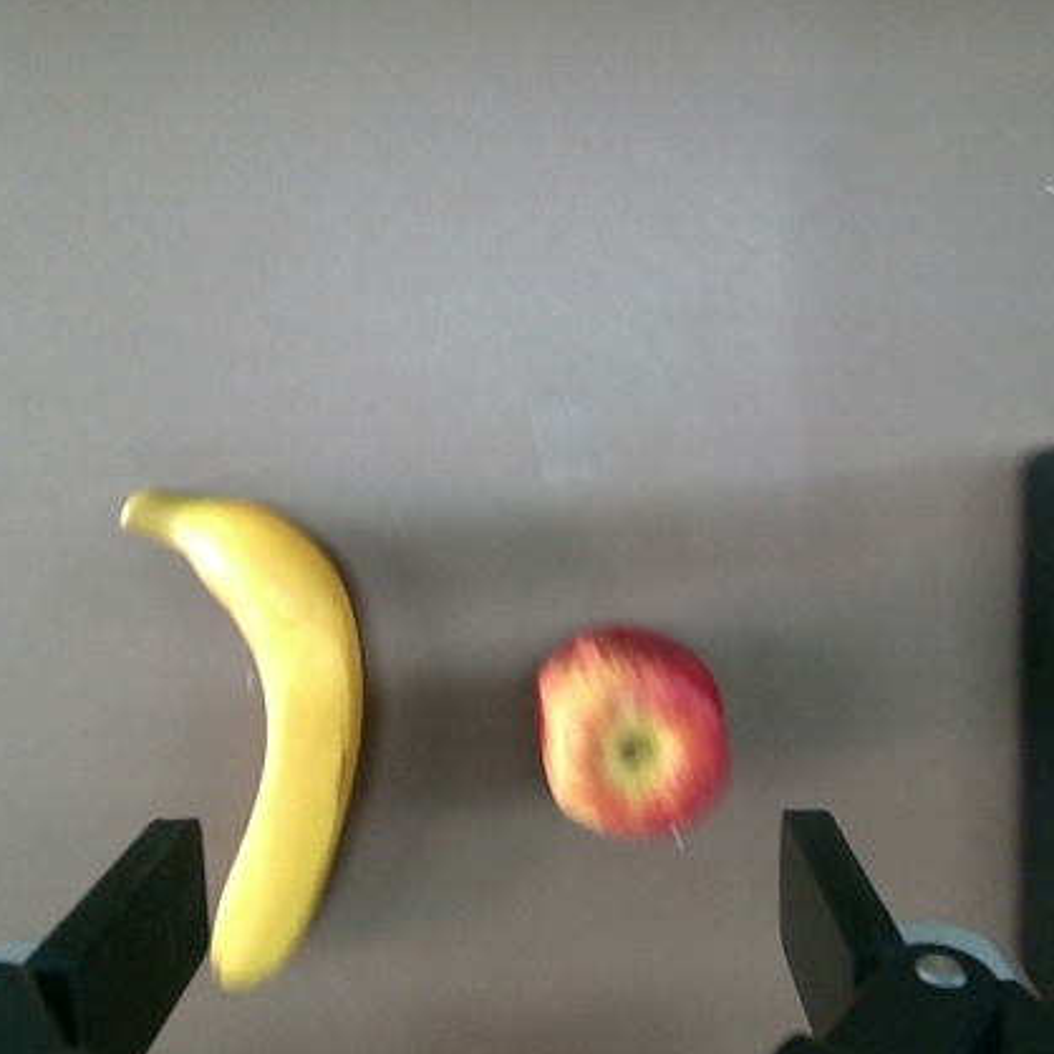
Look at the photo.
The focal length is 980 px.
Is it wrong to say that the apple sits left of the banana from the camera's point of view?
A) no
B) yes
B
Is it accurate to tell a viewer of this photo that the apple sits on the left side of the banana?
A) yes
B) no
B
